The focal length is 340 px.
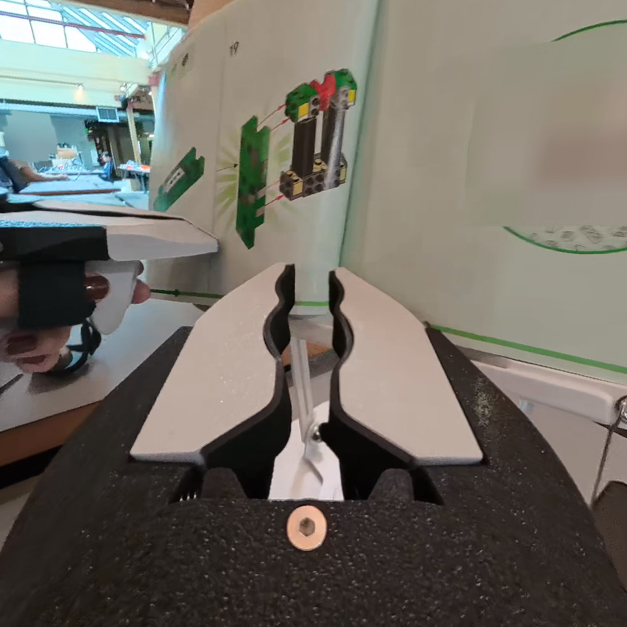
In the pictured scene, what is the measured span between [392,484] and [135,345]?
0.398 m

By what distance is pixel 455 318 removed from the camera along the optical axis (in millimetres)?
151

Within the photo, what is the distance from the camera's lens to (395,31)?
0.153 m

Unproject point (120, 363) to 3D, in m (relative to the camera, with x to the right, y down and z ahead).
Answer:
(-0.203, 0.050, 0.356)

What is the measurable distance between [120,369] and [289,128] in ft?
0.982

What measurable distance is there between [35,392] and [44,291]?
0.767 feet

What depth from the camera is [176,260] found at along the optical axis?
20.9cm

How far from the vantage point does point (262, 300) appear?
0.105m

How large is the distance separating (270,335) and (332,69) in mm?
141

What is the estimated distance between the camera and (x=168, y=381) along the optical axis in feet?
0.256

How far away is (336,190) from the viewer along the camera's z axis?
0.535 feet

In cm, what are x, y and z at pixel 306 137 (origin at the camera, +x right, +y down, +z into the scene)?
(-0.4, -8.8, 16.2)

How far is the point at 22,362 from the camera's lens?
6.63 inches

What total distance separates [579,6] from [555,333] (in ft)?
0.409

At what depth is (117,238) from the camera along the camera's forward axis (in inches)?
5.67

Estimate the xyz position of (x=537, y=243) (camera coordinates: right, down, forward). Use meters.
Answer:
(0.089, -0.029, 0.134)

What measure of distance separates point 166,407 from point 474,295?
0.420 ft

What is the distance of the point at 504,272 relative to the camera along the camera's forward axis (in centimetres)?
14.0
